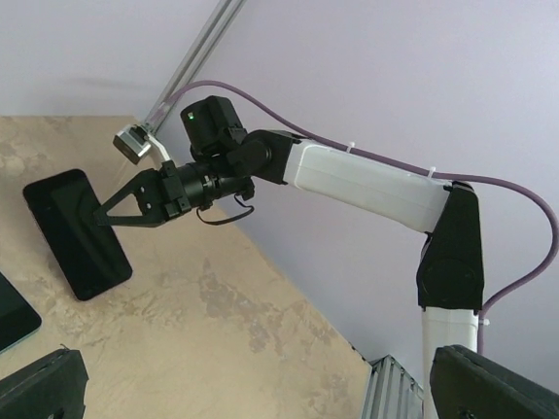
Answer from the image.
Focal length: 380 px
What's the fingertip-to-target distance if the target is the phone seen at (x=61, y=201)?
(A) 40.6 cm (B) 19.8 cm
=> (A) 40.6 cm
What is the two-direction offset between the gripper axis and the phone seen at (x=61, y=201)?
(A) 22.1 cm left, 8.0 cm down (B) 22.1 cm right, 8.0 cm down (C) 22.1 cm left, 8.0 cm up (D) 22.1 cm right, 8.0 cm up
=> (A) 22.1 cm left, 8.0 cm down
